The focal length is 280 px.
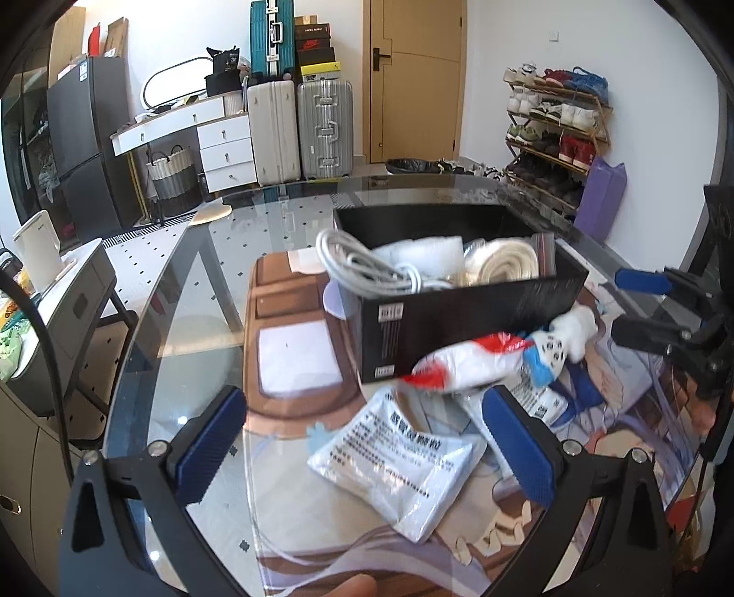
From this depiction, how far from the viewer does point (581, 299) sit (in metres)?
0.254

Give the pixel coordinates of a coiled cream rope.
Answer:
[504, 262]

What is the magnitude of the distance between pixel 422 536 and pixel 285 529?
71mm

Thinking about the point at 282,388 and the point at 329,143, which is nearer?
the point at 282,388

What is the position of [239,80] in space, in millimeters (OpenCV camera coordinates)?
(-793, -1412, 1213)

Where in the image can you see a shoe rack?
[555, 128]

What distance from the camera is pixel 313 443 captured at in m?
0.151

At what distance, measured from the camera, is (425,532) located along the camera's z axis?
10.7 centimetres

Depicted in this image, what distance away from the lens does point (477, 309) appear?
156 millimetres

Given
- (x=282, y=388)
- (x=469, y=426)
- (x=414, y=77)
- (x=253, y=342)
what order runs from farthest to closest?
(x=414, y=77)
(x=253, y=342)
(x=282, y=388)
(x=469, y=426)

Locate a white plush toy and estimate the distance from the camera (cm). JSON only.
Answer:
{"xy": [569, 335], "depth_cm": 16.8}

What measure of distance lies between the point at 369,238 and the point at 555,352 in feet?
0.571

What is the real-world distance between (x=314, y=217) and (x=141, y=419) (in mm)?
336

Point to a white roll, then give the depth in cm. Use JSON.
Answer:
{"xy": [421, 250], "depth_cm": 17.7}

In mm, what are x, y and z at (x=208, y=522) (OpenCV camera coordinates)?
(-90, 125, 106)

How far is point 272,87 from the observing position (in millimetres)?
1243

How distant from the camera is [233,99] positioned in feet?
4.105

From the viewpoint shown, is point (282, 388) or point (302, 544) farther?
point (282, 388)

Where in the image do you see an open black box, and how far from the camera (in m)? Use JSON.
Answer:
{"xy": [464, 312], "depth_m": 0.154}

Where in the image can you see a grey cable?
[363,268]

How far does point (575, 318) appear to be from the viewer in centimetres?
17.3

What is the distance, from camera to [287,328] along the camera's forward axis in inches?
8.73

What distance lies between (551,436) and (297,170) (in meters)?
1.929
